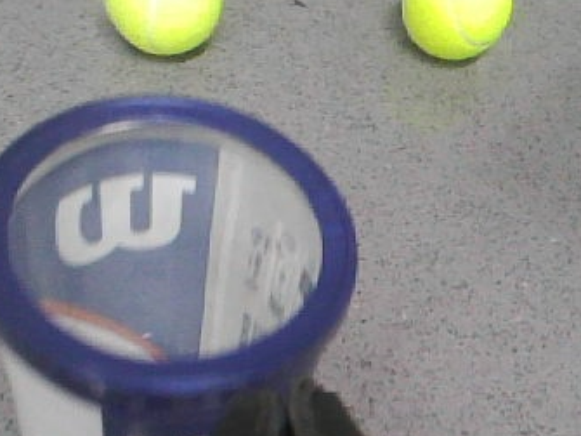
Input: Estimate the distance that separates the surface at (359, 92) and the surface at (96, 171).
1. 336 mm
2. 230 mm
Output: 1. 336 mm
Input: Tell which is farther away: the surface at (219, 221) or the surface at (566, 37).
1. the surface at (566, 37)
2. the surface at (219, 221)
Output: 1. the surface at (566, 37)
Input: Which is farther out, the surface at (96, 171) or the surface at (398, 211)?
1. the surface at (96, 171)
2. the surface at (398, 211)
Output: 2. the surface at (398, 211)
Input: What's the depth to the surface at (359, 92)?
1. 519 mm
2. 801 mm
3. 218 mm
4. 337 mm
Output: 1. 519 mm
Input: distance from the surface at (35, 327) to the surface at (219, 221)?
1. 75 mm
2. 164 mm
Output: 1. 75 mm
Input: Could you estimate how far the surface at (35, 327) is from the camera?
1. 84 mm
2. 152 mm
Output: 2. 152 mm
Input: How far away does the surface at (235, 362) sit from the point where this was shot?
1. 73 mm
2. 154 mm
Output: 2. 154 mm
